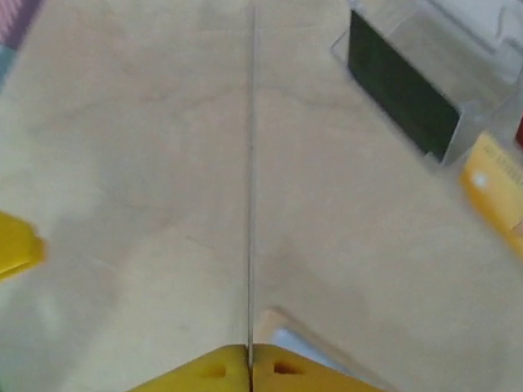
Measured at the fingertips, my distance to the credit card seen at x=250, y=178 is 23.6cm.
